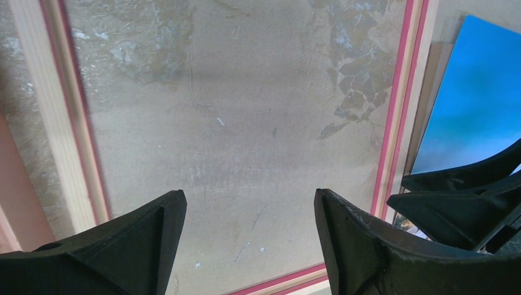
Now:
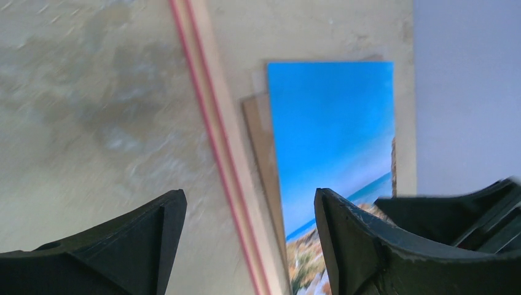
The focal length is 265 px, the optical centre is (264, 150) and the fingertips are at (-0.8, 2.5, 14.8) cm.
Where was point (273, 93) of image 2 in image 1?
[457, 45]
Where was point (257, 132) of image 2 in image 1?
[430, 75]
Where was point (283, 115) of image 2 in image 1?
[456, 69]
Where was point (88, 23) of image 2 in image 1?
out of view
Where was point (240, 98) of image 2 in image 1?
[431, 39]
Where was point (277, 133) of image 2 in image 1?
[444, 83]
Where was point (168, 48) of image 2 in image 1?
out of view
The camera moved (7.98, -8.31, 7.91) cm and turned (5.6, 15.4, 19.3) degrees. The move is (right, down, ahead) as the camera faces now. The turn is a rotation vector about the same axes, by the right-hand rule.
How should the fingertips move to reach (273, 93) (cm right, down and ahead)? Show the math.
Match in image 1: (457, 45)
Lens distortion: small
With the camera's turn undone = (457, 45) rotated by (-5.6, -15.4, -19.3) degrees = (328, 47)
Disparity in x = 328 - 273 = 55 px
Pixels from centre = 328 - 264 = 64 px
Depth = (focal length * move right - pixels from centre * move ahead) / disparity = (265 * 7.98 - 64 * 7.91) / 55 = (2114.7 - 506.24) / 55 = 1608.46 / 55 = 29.2 cm
Right of the camera = (x - centre x) * depth / focal length = (273 - 264) * 29.2 / 265 = 1.0 cm
Down from the camera = (y - centre y) * depth / focal length = (93 - 150) * 29.2 / 265 = -6.3 cm
From the fingertips = (right, down, depth) - fingertips = (1.0, -6.3, 29.2) - (-0.8, 2.5, 14.8) = (1.8, -8.8, 14.4) cm
If I closed now, would that point be between the fingertips? no
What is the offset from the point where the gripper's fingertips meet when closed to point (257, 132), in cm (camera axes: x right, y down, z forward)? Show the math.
Match in image 1: (430, 75)
Lens distortion: small
With the camera's turn undone = (430, 75) rotated by (-5.6, -15.4, -19.3) degrees = (317, 75)
Disparity in x = 317 - 257 = 60 px
Pixels from centre = 317 - 264 = 53 px
Depth = (focal length * move right - pixels from centre * move ahead) / disparity = (265 * 7.98 - 53 * 7.91) / 60 = (2114.7 - 419.23) / 60 = 1695.47 / 60 = 28.3 cm
Right of the camera = (x - centre x) * depth / focal length = (257 - 264) * 28.3 / 265 = -0.7 cm
Down from the camera = (y - centre y) * depth / focal length = (132 - 150) * 28.3 / 265 = -1.9 cm
From the fingertips = (right, down, depth) - fingertips = (-0.7, -1.9, 28.3) - (-0.8, 2.5, 14.8) = (0.1, -4.4, 13.5) cm
If I closed now, would that point be between the fingertips? no
